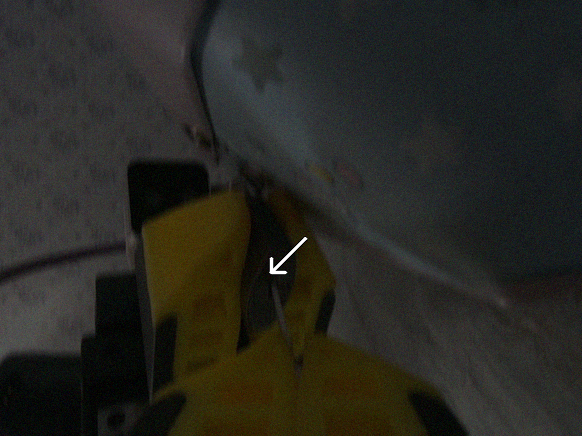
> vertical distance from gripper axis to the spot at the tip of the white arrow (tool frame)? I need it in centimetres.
1.8 centimetres up.
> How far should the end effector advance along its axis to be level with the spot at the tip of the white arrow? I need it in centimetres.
1.1 centimetres.
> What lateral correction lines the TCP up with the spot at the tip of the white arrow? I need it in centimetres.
0.7 centimetres to the left.
